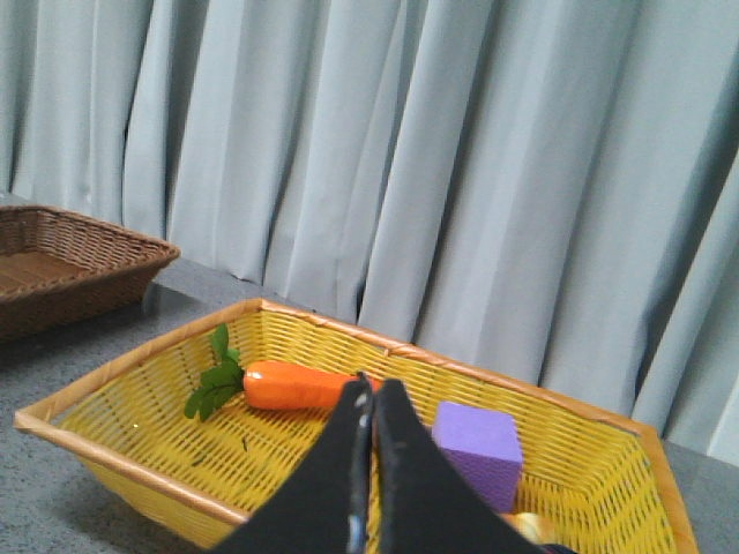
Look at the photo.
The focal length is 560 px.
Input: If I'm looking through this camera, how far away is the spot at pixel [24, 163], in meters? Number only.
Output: 0.988
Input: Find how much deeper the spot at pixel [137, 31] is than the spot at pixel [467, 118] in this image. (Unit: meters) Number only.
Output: 0.150
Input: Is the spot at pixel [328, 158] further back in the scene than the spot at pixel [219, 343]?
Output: Yes.
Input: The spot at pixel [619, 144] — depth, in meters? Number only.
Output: 0.612
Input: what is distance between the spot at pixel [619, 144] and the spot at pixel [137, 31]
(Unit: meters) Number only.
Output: 0.678
